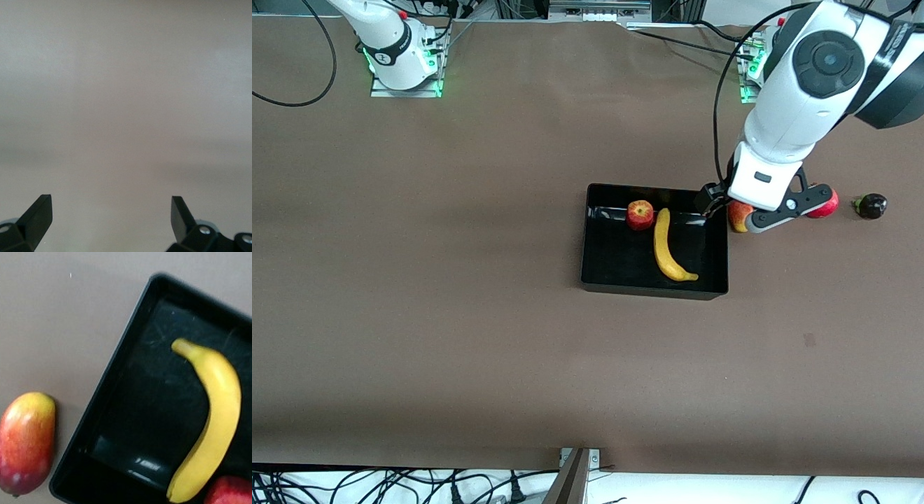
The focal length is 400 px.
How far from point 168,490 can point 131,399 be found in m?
0.12

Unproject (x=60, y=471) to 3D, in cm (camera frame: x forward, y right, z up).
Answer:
(40.4, -6.3, -9.1)

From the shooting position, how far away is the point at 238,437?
1.551ft

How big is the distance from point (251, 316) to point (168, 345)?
0.330ft

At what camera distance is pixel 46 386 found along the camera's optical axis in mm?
490

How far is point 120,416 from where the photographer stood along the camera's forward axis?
48.6cm

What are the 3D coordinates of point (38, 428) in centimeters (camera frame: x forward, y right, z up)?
(45.3, -9.4, -5.5)

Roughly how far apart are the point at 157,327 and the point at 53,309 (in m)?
0.12

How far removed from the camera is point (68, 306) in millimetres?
469

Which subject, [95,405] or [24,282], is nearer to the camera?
[95,405]

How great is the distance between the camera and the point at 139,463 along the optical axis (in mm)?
494

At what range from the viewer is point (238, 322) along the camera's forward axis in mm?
397

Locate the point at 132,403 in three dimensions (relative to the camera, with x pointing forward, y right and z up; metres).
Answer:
(0.481, 0.009, -0.030)

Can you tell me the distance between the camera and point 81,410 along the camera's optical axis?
490 millimetres

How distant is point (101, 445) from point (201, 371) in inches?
6.10

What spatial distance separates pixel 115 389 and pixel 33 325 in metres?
0.12

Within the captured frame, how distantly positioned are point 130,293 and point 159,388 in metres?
0.12

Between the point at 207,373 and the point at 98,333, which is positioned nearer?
the point at 207,373

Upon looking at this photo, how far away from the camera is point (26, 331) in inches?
18.92

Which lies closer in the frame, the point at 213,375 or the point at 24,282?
the point at 213,375

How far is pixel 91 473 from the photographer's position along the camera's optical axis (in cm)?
46.7
